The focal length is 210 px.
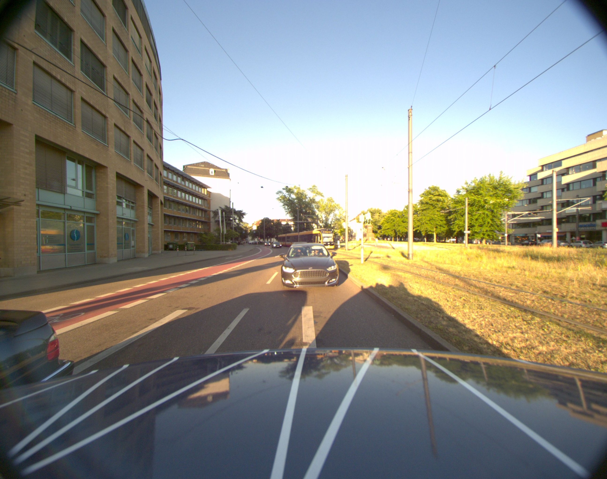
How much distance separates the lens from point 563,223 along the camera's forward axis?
5310 cm

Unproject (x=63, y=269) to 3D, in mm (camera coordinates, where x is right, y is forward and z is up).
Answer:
(-13961, 12343, -1603)

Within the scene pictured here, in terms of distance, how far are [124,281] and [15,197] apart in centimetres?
577

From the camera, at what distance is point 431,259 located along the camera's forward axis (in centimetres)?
1666

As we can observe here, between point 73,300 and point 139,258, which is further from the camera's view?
point 139,258

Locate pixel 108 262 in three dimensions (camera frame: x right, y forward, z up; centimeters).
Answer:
(-1374, 1495, -144)

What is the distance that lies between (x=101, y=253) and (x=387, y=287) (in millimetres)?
18636

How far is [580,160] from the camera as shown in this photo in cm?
4968

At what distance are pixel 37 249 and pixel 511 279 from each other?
21728 millimetres

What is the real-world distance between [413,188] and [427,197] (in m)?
50.4

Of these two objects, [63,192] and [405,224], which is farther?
[405,224]

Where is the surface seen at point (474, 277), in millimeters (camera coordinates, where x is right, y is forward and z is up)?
(7213, 9063, -1510)

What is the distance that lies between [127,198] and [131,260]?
5.52 m

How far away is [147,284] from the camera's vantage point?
9.26 meters

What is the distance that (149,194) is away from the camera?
24.0 meters

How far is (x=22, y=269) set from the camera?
32.0 ft

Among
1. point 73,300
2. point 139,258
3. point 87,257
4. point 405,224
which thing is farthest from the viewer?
point 405,224

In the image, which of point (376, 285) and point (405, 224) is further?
point (405, 224)

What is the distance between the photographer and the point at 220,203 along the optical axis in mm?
62993

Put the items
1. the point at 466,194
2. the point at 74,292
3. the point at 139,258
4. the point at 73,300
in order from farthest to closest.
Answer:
the point at 466,194 → the point at 139,258 → the point at 74,292 → the point at 73,300

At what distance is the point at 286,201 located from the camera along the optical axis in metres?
66.2

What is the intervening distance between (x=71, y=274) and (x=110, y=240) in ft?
16.0

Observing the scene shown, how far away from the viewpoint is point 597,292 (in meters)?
6.52
